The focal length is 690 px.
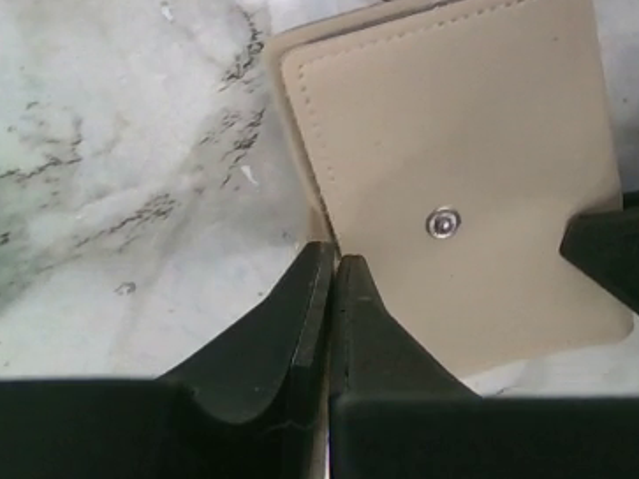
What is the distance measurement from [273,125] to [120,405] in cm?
15.0

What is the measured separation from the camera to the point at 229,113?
0.178 m

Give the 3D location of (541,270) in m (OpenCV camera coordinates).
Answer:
(0.059, 0.008, 0.182)

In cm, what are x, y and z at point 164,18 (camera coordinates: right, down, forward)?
(-3.8, -5.4, 16.7)

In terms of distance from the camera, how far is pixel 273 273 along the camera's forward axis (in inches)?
7.92

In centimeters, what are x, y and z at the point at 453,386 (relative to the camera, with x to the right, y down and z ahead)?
(1.5, 1.7, 8.0)

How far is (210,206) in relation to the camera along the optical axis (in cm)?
19.1

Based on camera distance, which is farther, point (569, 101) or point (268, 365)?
point (569, 101)

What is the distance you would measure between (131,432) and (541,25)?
145 mm

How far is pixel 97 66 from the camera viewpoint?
0.567ft

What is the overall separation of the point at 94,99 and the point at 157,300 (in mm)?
61

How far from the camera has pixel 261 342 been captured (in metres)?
0.095

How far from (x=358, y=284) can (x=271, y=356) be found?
34mm

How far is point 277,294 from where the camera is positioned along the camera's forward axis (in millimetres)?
115

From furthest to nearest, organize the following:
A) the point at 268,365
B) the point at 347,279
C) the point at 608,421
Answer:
the point at 347,279 → the point at 268,365 → the point at 608,421

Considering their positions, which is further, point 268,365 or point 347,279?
point 347,279

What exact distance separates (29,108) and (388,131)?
0.093 m

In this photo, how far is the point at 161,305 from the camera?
20.6 centimetres

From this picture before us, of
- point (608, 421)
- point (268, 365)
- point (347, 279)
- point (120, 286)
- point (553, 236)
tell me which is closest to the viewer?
point (608, 421)

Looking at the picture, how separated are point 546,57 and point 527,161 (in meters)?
0.026

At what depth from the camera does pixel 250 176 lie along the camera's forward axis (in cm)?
18.7

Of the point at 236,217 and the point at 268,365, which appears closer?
the point at 268,365

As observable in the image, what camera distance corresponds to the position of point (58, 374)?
0.717 feet
